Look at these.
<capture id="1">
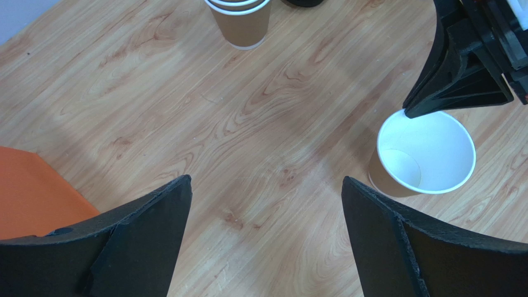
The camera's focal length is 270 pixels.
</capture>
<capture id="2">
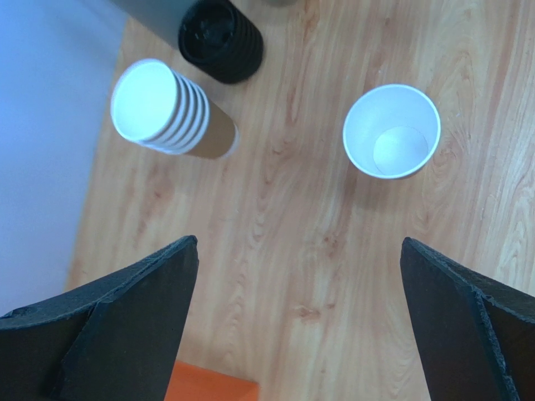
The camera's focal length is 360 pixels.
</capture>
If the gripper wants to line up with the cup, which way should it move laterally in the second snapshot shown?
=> Right
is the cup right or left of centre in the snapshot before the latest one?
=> Right
